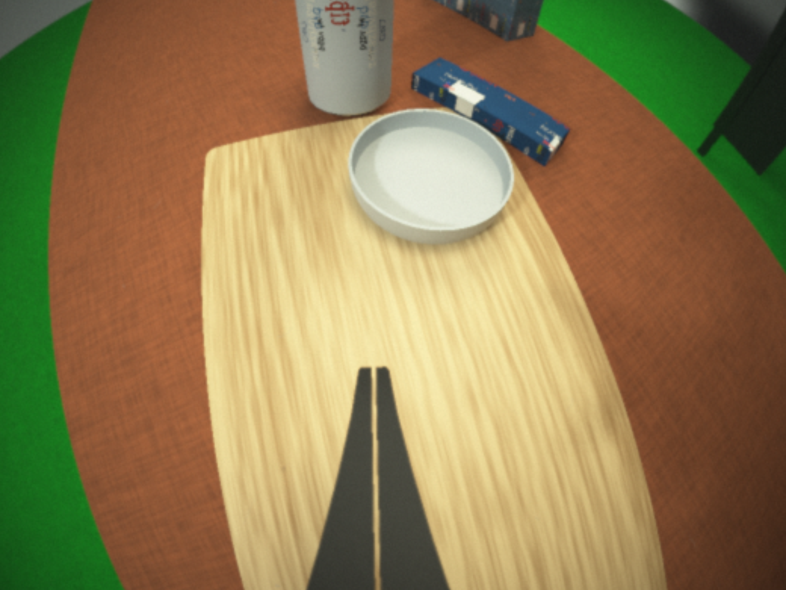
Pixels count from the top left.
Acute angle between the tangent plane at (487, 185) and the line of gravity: 90 deg
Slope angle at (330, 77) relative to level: 90 deg
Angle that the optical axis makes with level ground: 66 deg
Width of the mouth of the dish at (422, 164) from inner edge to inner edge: 0.099 m
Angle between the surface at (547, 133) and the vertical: 90 deg
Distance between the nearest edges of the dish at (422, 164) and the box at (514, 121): 0.021 m
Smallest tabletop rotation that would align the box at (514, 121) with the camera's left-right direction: 41 deg
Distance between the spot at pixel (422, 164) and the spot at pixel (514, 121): 0.079 m
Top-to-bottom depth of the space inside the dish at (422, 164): 0.014 m
